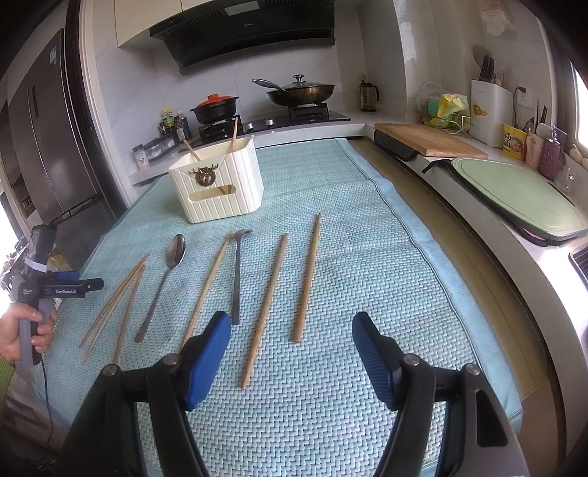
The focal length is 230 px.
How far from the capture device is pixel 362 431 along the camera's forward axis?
0.456ft

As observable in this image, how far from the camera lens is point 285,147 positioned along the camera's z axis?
0.746 meters

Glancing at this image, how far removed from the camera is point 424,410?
1.80 inches

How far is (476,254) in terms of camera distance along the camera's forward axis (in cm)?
25.8

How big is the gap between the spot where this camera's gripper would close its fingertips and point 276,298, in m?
0.140

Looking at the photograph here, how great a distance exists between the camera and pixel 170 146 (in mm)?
1004

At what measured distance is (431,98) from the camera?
1.925ft

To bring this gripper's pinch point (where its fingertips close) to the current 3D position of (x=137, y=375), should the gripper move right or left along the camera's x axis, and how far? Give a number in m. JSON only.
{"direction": "left", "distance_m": 0.061}

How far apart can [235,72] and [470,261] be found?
1.427 metres

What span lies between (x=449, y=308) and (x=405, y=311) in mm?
58

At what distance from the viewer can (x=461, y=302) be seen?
0.688 feet

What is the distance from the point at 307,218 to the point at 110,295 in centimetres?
39.4

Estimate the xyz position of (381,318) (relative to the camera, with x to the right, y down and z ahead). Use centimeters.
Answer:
(9.8, 6.9, 22.2)

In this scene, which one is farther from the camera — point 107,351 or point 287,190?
point 287,190

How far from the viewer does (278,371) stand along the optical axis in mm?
197

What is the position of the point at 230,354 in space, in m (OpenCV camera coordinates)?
(-0.063, 0.107, 0.216)

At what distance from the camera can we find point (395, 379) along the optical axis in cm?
6.4

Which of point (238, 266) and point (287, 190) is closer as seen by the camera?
point (238, 266)

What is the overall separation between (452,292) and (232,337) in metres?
0.268

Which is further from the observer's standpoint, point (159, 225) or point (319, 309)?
point (159, 225)

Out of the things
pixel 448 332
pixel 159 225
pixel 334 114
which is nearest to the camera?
pixel 448 332

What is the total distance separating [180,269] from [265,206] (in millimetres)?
208

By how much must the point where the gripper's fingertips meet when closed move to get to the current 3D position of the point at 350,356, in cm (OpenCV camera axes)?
(5.7, 6.2, 6.7)

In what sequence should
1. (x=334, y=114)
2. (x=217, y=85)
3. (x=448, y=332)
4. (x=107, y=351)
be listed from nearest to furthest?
(x=448, y=332) → (x=107, y=351) → (x=334, y=114) → (x=217, y=85)

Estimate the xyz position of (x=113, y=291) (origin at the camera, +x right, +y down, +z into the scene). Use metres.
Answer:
(-0.330, 0.069, 0.322)

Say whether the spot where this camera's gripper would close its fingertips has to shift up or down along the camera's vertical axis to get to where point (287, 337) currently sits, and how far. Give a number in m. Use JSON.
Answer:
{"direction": "down", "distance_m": 0.051}

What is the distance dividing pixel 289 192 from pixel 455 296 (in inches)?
14.78
